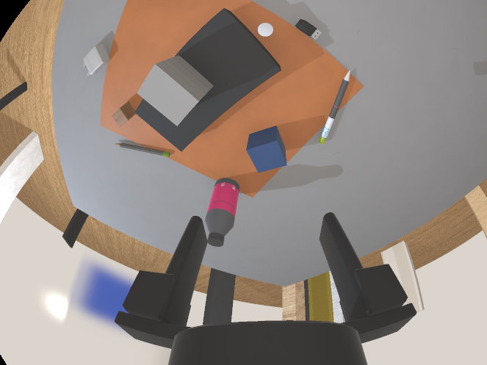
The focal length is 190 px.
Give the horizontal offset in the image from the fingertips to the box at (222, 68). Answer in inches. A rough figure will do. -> left 2in
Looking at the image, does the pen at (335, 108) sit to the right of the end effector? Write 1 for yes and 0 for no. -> 1
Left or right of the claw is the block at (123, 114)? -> left
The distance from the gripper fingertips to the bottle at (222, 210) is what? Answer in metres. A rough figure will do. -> ~0.24m
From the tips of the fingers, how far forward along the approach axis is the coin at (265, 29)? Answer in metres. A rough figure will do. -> ~0.18m
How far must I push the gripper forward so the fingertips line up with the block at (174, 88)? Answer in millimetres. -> ~109mm
